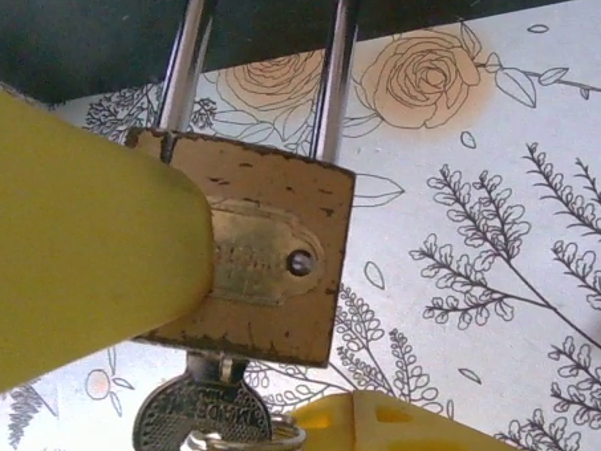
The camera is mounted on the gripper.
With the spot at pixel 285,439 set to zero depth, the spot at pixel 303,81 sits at 3 inches.
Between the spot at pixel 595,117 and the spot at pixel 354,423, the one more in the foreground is the spot at pixel 354,423.
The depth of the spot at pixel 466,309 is 4 inches.
